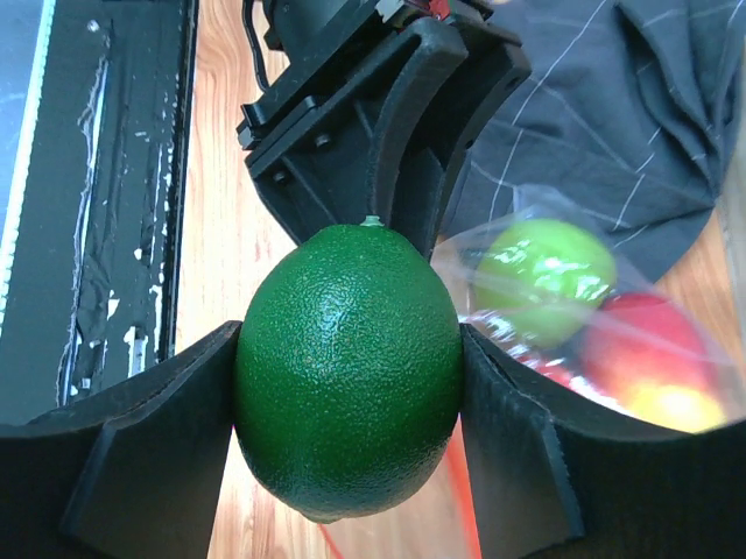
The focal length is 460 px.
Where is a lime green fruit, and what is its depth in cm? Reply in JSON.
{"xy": [351, 375], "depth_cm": 10.6}
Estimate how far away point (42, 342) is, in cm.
32.4
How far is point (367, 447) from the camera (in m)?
0.107
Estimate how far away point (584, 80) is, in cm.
31.8
